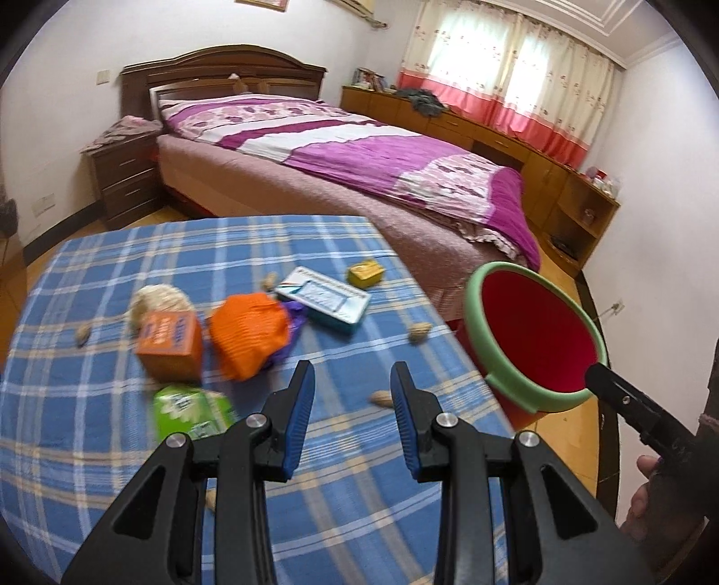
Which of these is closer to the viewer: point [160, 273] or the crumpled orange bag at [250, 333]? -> the crumpled orange bag at [250, 333]
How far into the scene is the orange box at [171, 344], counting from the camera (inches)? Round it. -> 7 in
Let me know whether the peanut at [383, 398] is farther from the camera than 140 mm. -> yes
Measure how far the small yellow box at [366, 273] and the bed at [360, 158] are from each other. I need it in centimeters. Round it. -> 71 cm
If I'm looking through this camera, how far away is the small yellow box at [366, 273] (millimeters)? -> 331 mm
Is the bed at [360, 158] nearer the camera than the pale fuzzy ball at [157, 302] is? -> no
